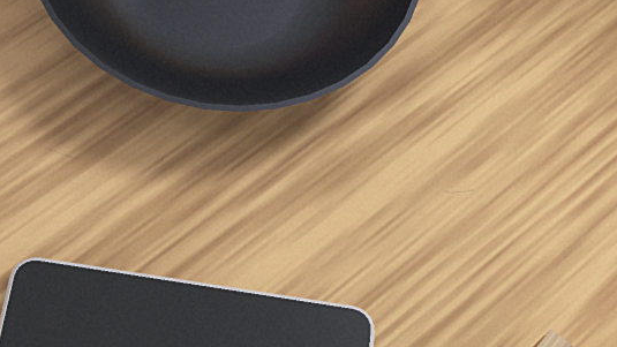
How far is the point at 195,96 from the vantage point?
53.4 centimetres

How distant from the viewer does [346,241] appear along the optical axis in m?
0.538

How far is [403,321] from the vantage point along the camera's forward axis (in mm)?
525

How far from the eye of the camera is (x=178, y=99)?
0.514m

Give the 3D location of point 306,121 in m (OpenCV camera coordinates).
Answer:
(-0.001, -0.025, 0.563)

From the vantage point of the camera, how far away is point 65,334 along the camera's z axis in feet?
1.613

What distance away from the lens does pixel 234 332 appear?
0.503 metres

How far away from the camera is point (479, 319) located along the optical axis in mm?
531

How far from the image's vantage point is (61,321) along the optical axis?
19.45 inches

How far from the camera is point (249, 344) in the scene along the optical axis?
19.75 inches
